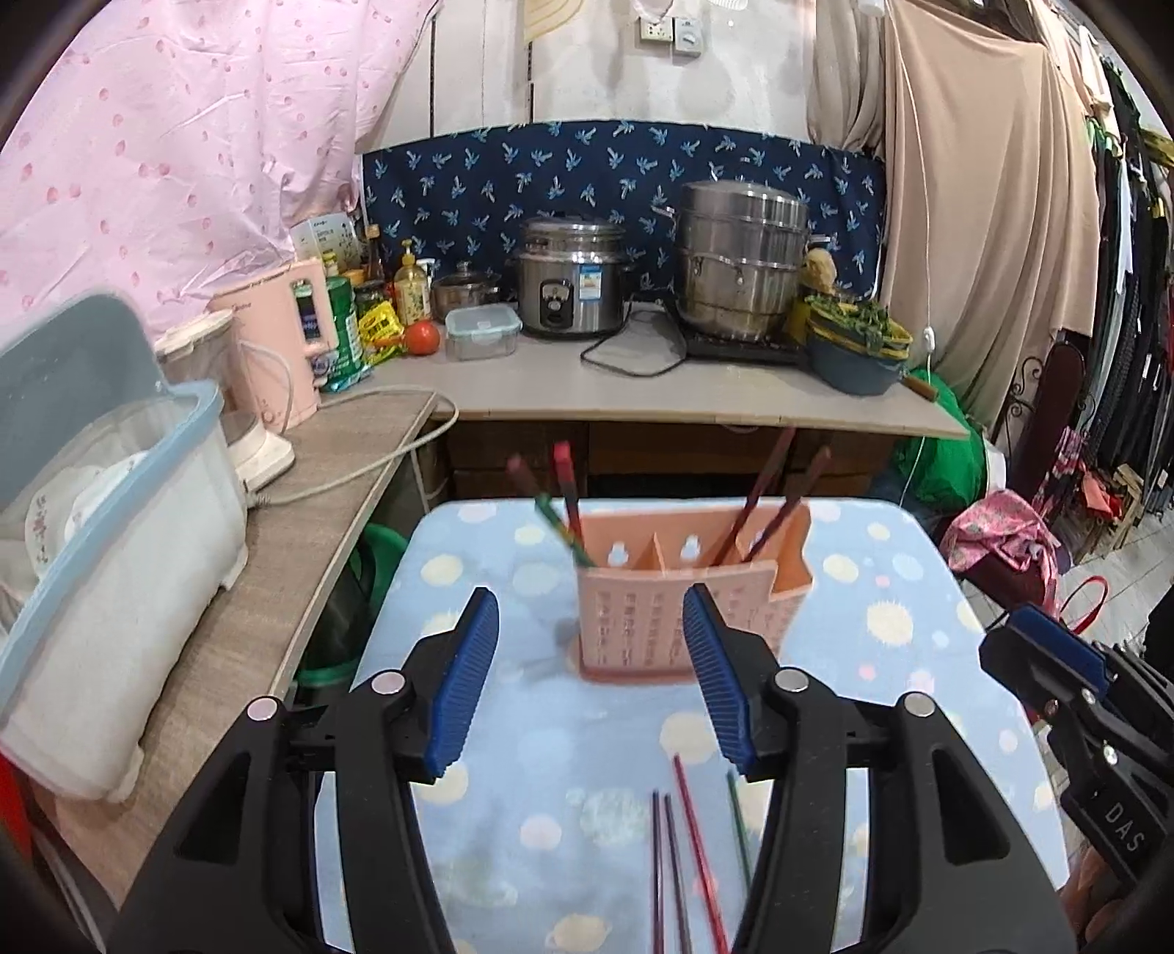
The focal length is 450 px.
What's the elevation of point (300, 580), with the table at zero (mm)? 68
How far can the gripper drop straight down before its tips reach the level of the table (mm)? 254
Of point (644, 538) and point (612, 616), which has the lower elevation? point (612, 616)
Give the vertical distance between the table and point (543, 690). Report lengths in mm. 0
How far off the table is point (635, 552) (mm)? 103
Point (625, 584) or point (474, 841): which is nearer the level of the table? point (474, 841)
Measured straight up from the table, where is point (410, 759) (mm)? 285
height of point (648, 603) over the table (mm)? 113
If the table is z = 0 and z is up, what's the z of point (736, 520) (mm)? 135
